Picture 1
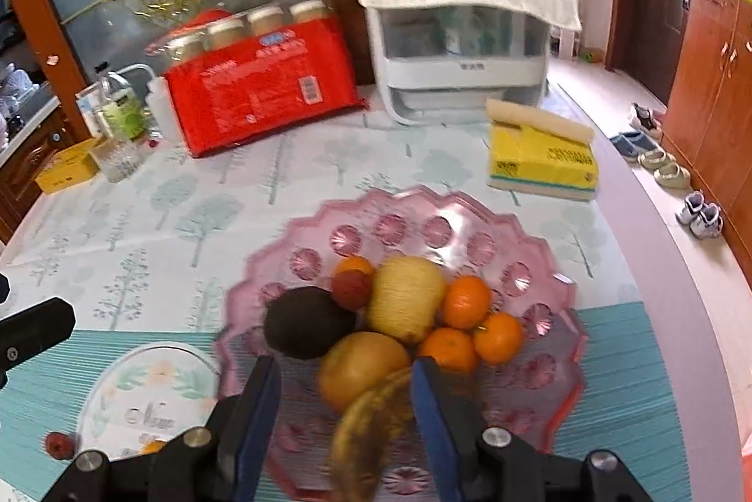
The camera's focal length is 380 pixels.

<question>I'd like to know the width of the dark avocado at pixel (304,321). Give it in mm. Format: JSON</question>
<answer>{"result_mm": 60}</answer>
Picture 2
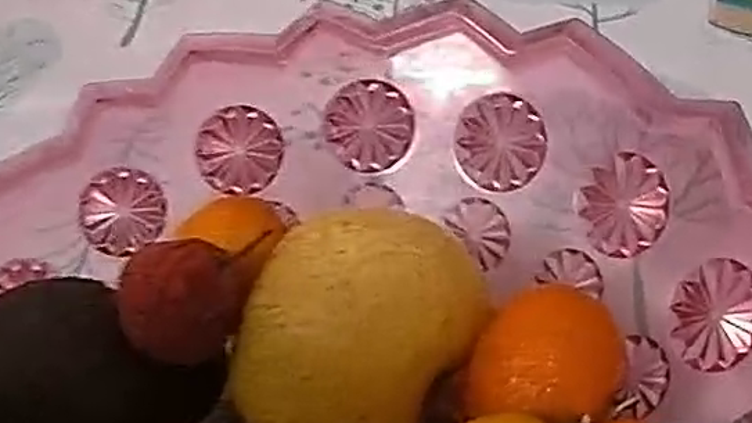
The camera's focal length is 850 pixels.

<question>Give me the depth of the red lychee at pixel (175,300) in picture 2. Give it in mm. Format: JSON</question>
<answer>{"result_mm": 204}</answer>
